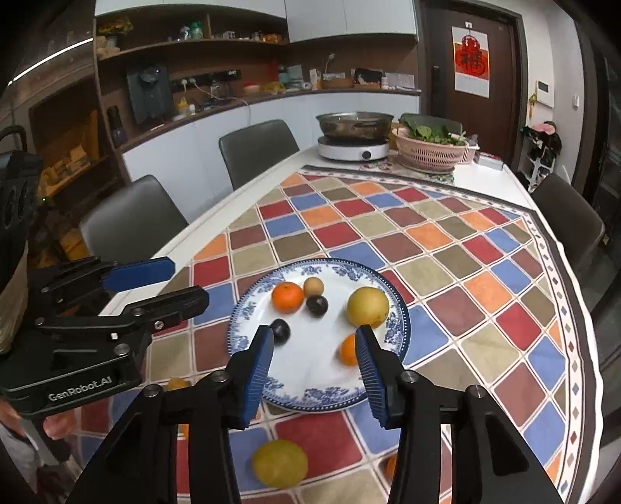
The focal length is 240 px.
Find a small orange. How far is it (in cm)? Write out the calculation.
Location: (287, 294)
Edges: (271, 297), (304, 297)
Size in pixels = 304 - 271 = 33 px
Real size: about 4.0 cm
Depth = focal length * real size / size in pixels = 240 * 4.0 / 33 = 29.1 cm
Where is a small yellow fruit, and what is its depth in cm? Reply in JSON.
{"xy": [313, 286], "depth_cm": 30.2}
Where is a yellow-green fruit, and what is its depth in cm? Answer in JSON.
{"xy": [279, 464], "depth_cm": 13.8}
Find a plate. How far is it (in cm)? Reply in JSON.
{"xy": [307, 378], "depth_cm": 23.0}
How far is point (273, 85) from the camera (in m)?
1.552
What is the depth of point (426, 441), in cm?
4.8
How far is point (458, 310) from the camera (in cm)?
27.3
